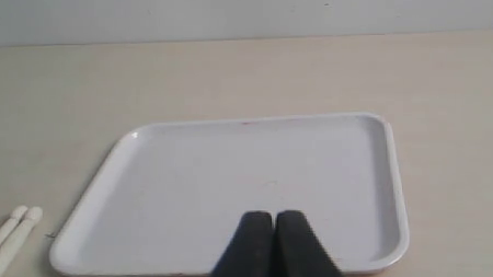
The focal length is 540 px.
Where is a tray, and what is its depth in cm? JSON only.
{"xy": [158, 212], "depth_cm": 43.7}
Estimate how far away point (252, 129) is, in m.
0.522
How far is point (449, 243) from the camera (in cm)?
37.1
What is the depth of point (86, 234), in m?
0.425
